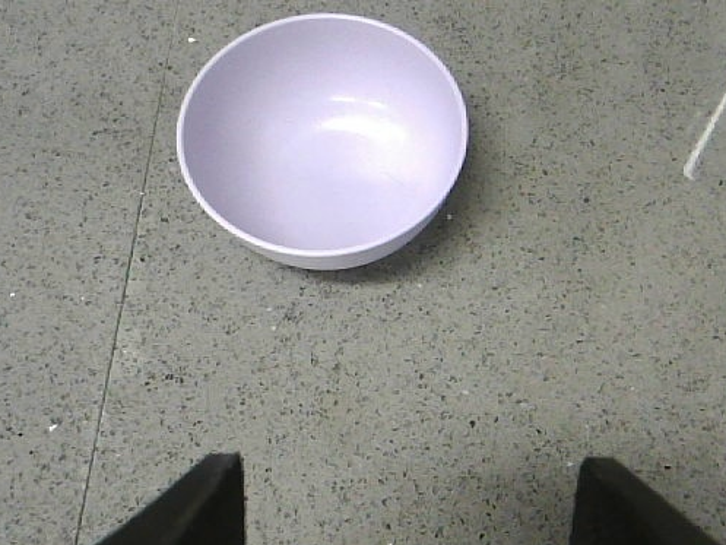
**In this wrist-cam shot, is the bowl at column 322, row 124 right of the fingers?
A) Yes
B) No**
B)

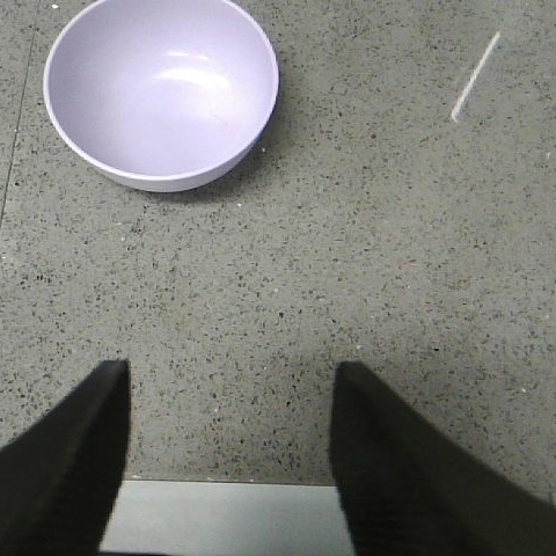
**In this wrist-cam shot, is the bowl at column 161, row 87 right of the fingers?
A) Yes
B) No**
B)

